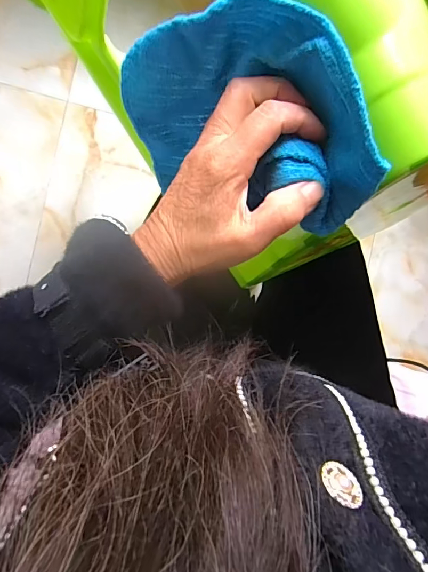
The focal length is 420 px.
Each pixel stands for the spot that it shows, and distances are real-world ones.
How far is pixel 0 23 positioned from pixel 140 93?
0.974 m

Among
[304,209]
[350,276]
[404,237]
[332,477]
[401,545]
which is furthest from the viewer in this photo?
[404,237]

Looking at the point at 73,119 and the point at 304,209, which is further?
the point at 73,119

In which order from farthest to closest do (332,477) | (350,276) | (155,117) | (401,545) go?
(350,276) → (155,117) → (332,477) → (401,545)

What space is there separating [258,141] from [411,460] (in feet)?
0.592

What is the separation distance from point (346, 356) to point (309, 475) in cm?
35.0

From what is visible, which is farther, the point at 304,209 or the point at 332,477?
the point at 304,209

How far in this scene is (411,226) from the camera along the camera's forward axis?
3.784 ft

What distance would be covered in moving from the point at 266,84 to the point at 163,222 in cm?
10.2

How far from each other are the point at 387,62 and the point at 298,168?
0.071 m

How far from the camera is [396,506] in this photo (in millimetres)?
175

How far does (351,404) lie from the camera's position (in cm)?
23.4

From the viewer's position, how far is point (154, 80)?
29.0cm

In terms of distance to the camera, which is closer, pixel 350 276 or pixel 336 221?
pixel 336 221

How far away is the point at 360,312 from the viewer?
52.4 centimetres

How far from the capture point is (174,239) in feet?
0.818

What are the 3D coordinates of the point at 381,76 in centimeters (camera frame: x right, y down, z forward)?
(9.0, -11.3, 22.5)

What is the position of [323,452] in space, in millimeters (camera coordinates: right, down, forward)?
(50, 75, 188)

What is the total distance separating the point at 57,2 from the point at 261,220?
0.381 metres

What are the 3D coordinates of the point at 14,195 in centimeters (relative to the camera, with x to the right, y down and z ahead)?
(-46.1, -20.8, 97.1)

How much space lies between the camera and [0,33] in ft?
3.304

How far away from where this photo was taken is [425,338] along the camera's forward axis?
111.3cm

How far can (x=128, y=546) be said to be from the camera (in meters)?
0.142
